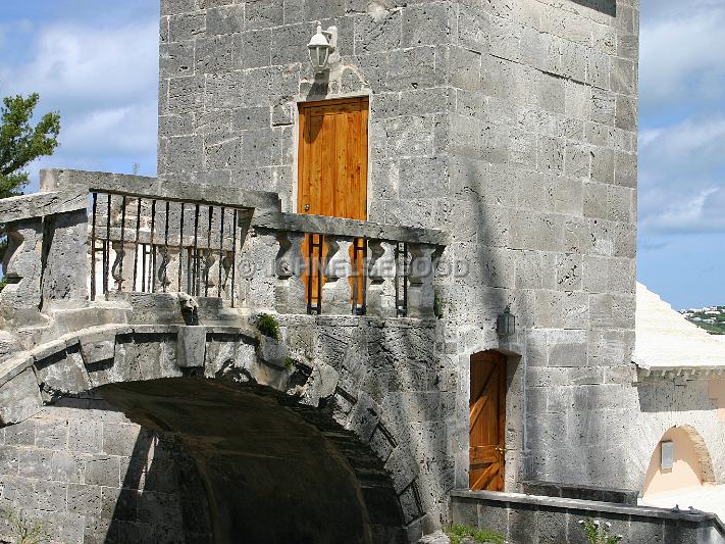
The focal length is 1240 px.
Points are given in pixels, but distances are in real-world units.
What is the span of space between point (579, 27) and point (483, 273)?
296 cm

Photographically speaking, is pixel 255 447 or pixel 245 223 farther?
pixel 255 447

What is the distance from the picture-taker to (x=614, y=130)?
1295 centimetres

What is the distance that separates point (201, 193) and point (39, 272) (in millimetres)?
1463

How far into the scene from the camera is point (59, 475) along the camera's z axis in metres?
14.0

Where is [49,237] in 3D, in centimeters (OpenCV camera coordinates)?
(-194, -21, 768)

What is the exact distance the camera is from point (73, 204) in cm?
775

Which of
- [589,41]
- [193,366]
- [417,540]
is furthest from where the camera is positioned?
[589,41]

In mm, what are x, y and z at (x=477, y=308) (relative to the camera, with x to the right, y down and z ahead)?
(1048, 334, 11298)

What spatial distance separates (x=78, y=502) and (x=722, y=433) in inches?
305

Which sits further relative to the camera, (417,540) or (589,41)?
(589,41)

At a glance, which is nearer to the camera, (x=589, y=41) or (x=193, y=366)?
(x=193, y=366)

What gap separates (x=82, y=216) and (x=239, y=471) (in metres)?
5.22

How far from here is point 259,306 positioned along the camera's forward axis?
30.2 feet

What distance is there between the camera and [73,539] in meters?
13.9

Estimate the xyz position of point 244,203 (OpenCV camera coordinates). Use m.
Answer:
(-0.85, -0.49, 8.95)

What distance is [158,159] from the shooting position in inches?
511

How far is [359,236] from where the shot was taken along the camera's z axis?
9.85m

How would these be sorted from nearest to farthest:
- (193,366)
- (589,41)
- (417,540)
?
(193,366) < (417,540) < (589,41)

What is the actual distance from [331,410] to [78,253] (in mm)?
2861

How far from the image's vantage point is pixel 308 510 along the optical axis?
12.1 m

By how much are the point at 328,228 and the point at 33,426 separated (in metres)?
6.20

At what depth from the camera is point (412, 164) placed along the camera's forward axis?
11160mm
